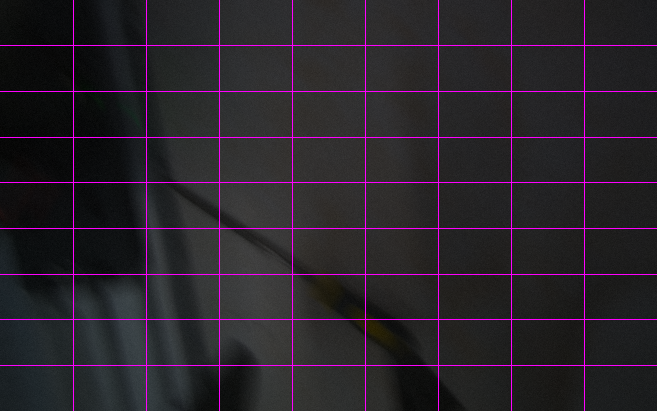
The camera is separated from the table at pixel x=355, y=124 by 13.1 centimeters.
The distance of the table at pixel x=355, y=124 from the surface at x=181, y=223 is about 11.6 centimeters.
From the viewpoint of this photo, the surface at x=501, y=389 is 13.9 centimeters away.
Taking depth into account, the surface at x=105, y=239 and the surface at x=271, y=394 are 12.8 centimeters apart.
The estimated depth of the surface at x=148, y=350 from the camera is 14.1 centimeters.
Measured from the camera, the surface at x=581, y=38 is 12.3 centimeters away.
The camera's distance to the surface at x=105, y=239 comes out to 12.6 centimeters.
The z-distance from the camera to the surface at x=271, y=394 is 14.5 centimeters.
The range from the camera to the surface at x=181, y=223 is 13.8 centimeters.
